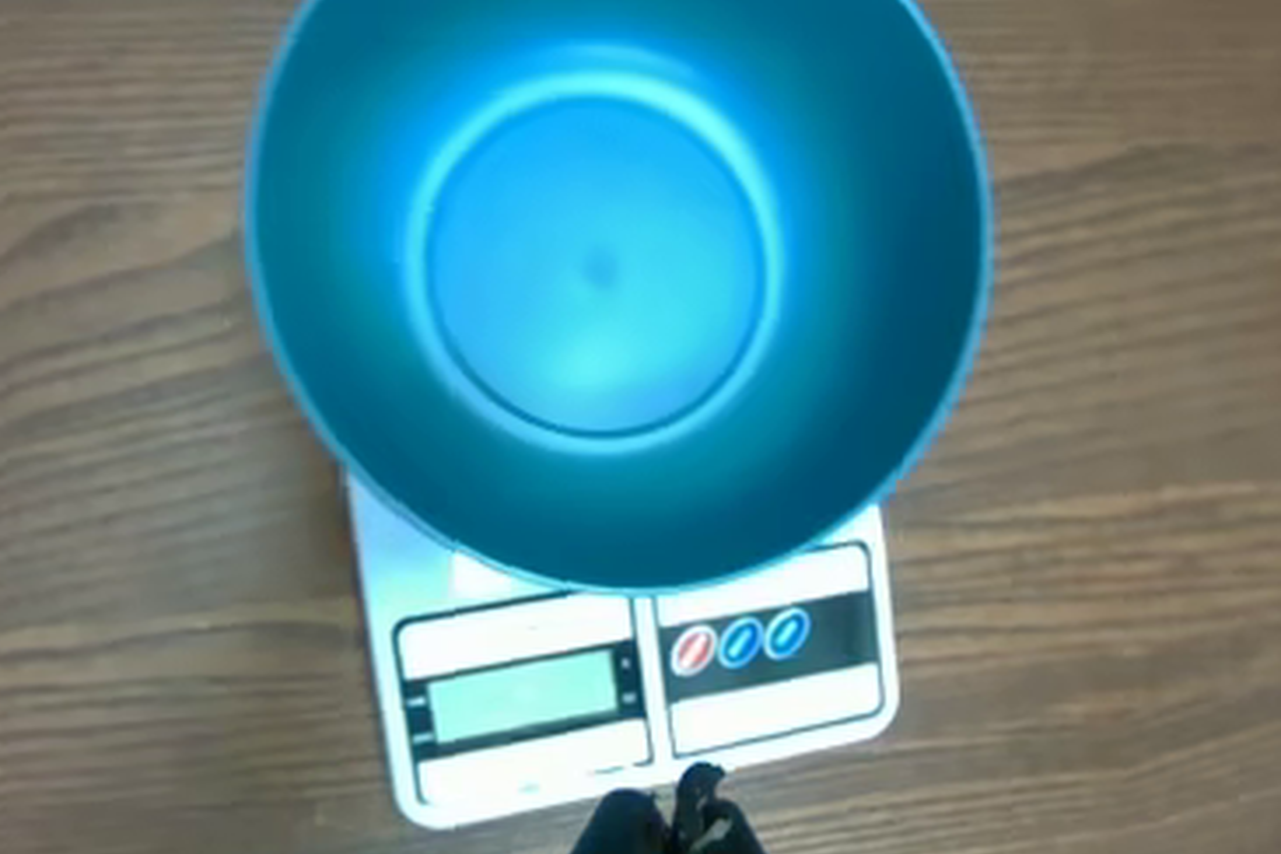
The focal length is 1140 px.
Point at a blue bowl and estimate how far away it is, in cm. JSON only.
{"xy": [621, 183], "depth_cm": 31.6}
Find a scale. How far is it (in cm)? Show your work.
Location: (558, 694)
Edges: (374, 657), (887, 590)
Apparent span = sqrt((887 - 374)^2 + (657 - 590)^2) = 517 px
True span ≈ 15.2 cm
Distance = focal length * true span / apparent span = 1140 * 15.2 / 517 = 33.5 cm
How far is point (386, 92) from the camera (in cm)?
28.0
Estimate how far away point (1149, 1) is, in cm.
40.1
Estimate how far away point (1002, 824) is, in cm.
37.2
